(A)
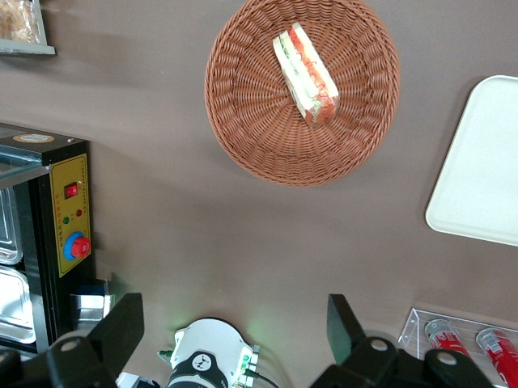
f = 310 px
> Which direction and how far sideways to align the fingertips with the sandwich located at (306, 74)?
Right: 2.9 inches
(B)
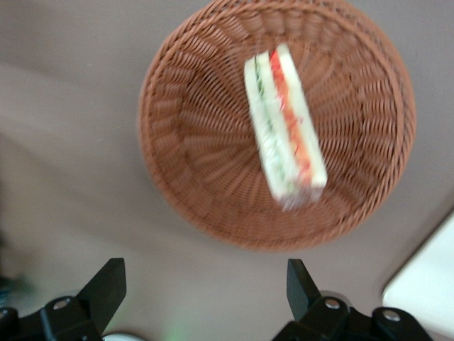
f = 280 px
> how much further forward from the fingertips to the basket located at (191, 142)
Roughly 8.1 inches
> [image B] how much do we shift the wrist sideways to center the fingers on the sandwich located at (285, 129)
Right: 2.5 inches
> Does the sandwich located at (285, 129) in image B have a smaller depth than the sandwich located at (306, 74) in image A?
Yep
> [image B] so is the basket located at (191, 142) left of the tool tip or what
Yep
